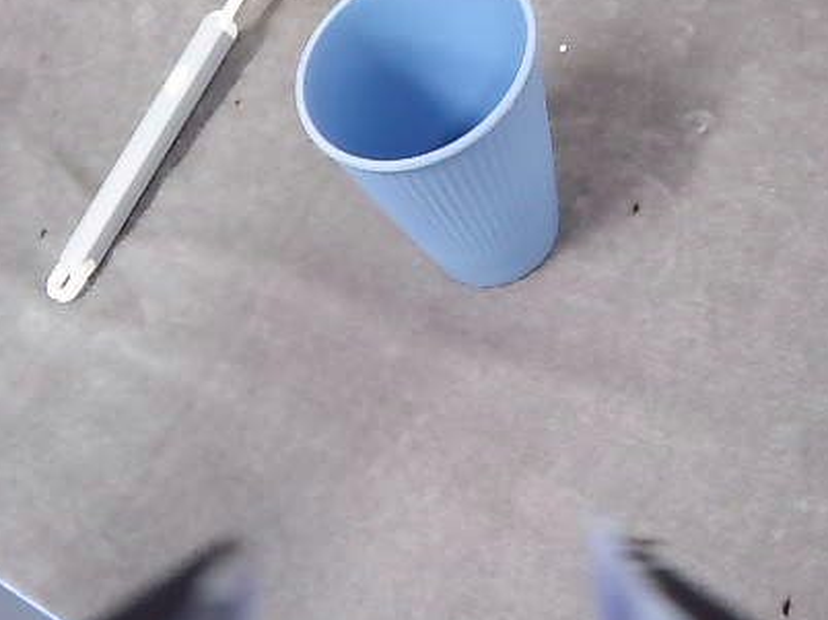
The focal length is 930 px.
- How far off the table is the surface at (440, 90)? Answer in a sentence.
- It's 47 millimeters up.
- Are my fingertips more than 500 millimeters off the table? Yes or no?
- no
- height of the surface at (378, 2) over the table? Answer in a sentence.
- Its height is 98 millimeters.
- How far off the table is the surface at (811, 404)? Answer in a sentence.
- Its height is 0 millimeters.
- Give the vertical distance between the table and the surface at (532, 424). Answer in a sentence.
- It's 0 millimeters up.
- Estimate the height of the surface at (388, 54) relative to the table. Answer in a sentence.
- It's 77 millimeters up.
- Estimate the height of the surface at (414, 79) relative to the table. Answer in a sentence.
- Its height is 58 millimeters.
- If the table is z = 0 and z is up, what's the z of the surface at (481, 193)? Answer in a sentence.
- Its height is 77 millimeters.
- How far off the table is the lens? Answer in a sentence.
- It's 332 millimeters up.
